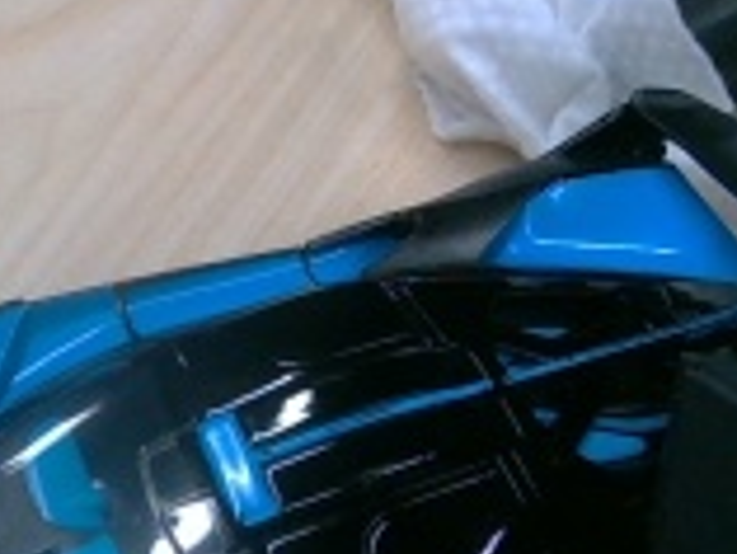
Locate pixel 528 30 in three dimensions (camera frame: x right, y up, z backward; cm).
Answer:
(2.4, 3.8, -17.1)

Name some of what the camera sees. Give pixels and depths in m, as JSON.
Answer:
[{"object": "bunched white wipe", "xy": [570, 39], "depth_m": 0.169}]

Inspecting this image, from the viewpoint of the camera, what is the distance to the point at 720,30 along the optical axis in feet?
0.562

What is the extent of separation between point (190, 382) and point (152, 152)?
0.239 feet

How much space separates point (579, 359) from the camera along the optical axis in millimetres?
113

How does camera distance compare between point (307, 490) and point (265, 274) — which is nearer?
point (307, 490)

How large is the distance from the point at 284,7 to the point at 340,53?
16 millimetres

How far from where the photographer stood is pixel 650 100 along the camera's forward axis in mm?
145

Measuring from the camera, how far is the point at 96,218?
15.3 cm

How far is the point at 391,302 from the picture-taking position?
0.112 m

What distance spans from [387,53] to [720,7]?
5.5 cm

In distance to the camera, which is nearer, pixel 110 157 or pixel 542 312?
pixel 542 312

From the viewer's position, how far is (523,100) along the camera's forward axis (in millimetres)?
174

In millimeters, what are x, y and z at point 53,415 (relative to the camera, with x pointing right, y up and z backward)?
(-33, -14, -102)

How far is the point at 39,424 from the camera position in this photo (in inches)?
3.99

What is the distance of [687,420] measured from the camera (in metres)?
0.091

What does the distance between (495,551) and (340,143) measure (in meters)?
0.094
